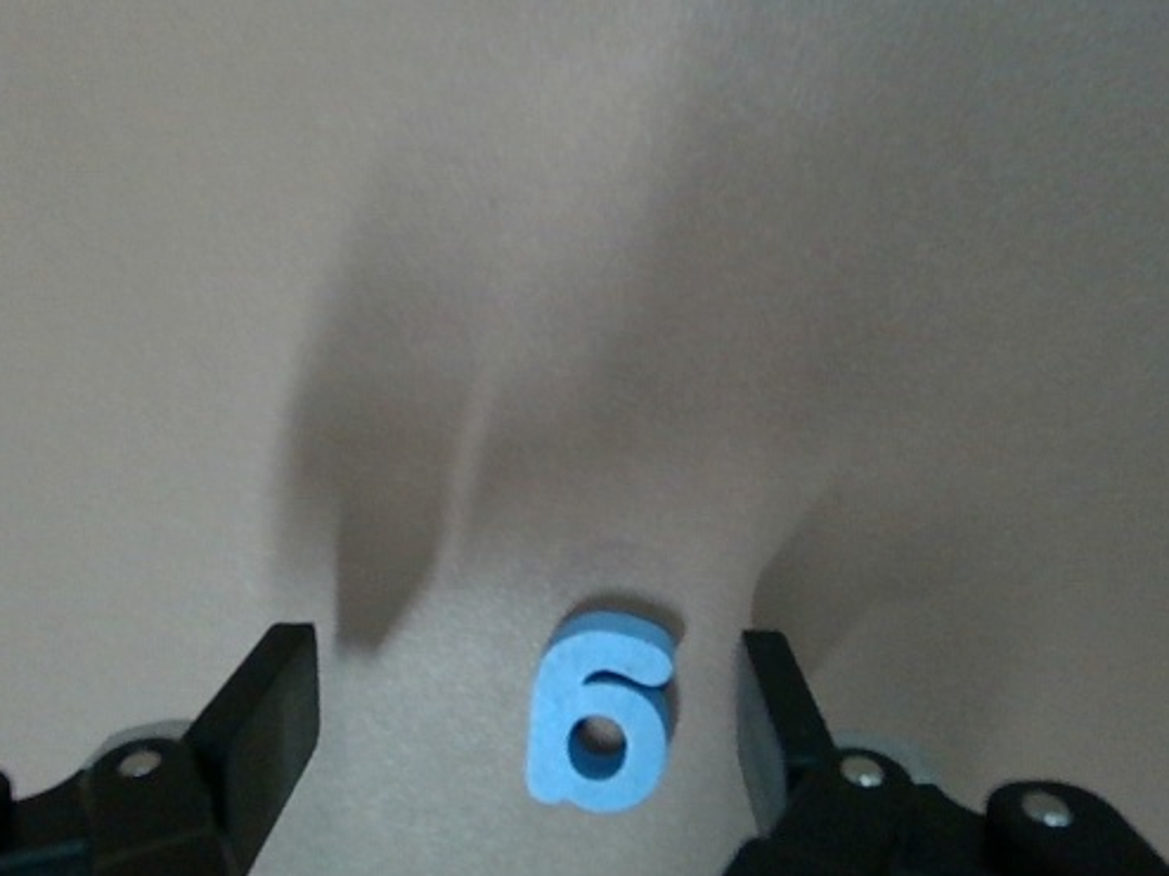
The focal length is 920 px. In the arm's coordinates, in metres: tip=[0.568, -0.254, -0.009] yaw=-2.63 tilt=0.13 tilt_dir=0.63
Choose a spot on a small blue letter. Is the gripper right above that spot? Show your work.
Small blue letter: at (606, 666)
Going straight down, the gripper lands at: (527, 690)
Error right in the picture ≈ 0.016 m
Error up in the picture ≈ 0.010 m
Picture right, in the arm's axes = (cos(yaw), sin(yaw)) = (cos(-2.63), sin(-2.63)) = (-0.872, -0.490)
Picture up, in the arm's axes = (-sin(yaw), cos(yaw)) = (0.490, -0.872)
Move = error right · picture right + error up · picture up = 0.016 · (-0.872, -0.490) + 0.010 · (0.490, -0.872) = (-0.009, -0.017) m
Goal = tip + move = (0.568, -0.254) + (-0.009, -0.017) = (0.559, -0.271) m
Distance to move = √((-0.009)² + (-0.017)²) = 0.019 m
Lined up (within 0.02 m)? 0.019 < 0.02, so yes
